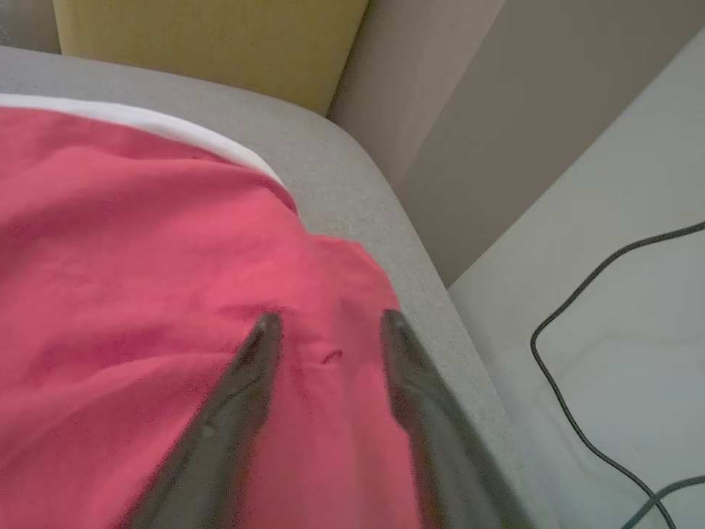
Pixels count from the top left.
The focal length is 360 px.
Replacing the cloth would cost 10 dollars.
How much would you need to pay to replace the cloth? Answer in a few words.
10 dollars
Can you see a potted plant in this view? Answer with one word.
No
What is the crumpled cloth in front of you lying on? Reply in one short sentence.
The cloth is lying on a grey surface with a rounded corner.
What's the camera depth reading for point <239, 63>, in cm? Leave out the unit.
38.7
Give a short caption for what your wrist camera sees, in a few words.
Gripper reaching over red fabric
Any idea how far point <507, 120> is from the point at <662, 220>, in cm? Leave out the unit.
19.1
